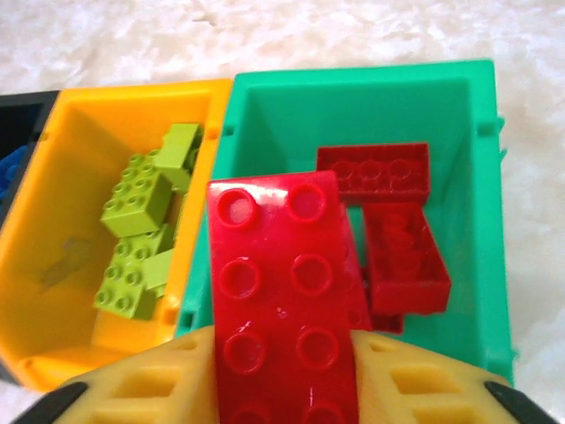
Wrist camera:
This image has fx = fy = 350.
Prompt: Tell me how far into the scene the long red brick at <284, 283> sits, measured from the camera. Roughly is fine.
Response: Approximately 79 mm

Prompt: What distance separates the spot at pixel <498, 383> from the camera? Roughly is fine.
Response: Approximately 63 mm

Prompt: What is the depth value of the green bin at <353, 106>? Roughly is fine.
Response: Approximately 169 mm

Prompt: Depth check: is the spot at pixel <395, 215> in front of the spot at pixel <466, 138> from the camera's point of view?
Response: No

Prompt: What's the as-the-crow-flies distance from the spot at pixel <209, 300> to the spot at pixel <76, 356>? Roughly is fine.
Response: Approximately 119 mm

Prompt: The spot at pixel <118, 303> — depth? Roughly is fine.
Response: Approximately 218 mm

